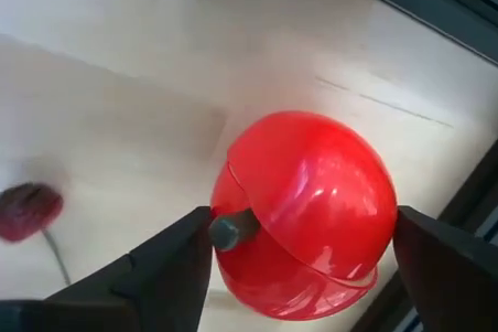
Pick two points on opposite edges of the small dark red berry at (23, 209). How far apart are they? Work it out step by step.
Real size ≈ 1.6 cm
Endpoints: (12, 187), (35, 233)
Size in the image = √((35 - 12)² + (233 - 187)²) = 51 px
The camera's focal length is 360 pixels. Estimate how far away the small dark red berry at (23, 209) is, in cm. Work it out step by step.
Depth = focal length · real size / size in the image = 360 · 1.6 / 51 = 11.3 cm
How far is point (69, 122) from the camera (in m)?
0.12
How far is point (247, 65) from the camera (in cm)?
11.9
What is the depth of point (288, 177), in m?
0.08
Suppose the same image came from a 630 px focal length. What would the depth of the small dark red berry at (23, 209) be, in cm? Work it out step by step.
Depth = focal length · real size / size in the image = 630 · 1.6 / 51 = 19.8 cm
